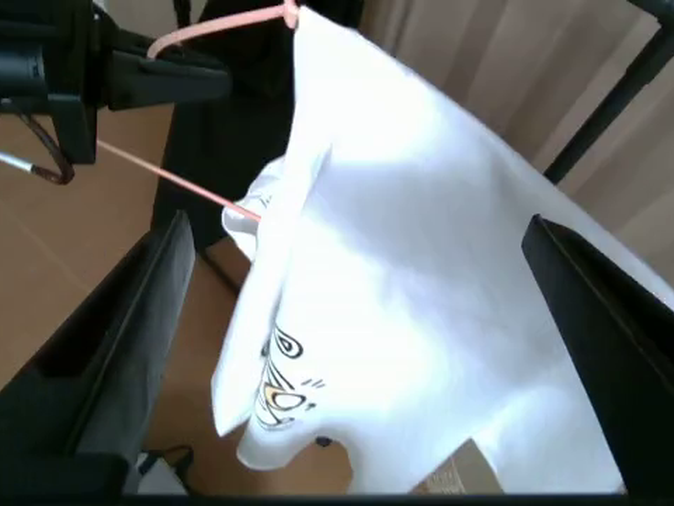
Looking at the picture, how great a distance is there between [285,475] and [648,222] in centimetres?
105.6

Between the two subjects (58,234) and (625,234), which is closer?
(625,234)

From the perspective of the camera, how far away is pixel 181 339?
4.431 ft

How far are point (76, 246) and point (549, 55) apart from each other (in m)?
1.411

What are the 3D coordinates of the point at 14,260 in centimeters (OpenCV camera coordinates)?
(-100.3, 2.4, 135.8)

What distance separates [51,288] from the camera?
133.8 centimetres

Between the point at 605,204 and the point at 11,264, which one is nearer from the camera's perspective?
the point at 605,204

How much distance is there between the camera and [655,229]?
0.946 meters

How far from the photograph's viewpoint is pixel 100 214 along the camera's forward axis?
149.3 centimetres

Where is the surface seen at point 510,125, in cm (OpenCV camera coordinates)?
(39.3, -28.9, 103.1)

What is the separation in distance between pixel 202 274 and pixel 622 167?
3.873ft

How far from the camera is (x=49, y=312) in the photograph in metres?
1.304

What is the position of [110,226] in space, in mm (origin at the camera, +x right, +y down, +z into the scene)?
(-758, -87, 1477)

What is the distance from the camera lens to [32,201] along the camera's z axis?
1466mm

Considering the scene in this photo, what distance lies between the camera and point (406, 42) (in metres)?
1.040

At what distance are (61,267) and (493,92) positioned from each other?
1328mm

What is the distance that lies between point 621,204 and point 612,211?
29 millimetres

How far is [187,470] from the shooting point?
110.9 centimetres

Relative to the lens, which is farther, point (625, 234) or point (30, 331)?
point (30, 331)

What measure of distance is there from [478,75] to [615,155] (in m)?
0.328

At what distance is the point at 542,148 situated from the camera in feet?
3.322
